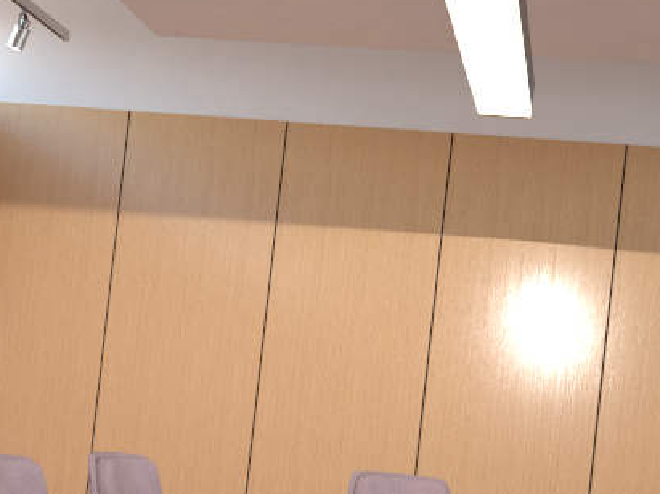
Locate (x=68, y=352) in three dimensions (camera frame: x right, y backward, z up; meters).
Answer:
(-1.76, -9.50, -0.71)

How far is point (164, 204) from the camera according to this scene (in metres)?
9.52

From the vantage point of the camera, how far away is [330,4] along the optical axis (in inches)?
269

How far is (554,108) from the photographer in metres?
9.18

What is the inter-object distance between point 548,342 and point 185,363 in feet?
7.74

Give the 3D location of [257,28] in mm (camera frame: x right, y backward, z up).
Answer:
(-373, -7395, 1113)

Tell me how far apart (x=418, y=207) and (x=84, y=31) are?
2600 mm

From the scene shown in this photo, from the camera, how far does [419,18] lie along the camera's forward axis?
6920mm

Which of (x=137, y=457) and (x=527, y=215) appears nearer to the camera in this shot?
(x=137, y=457)

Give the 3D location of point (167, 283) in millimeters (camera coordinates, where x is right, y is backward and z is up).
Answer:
(-1079, -9444, -240)

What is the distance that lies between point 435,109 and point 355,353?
165 cm

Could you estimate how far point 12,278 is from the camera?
31.6ft

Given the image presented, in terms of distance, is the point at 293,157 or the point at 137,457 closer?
the point at 137,457

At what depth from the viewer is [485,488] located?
893 cm

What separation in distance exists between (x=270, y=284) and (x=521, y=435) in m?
1.89

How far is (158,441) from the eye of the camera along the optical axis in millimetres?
9320

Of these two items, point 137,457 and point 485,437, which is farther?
point 485,437

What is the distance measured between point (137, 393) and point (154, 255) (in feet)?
3.04

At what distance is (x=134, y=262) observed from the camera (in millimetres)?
9503

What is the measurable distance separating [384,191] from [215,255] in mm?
1185

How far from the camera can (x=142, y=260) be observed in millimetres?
9495
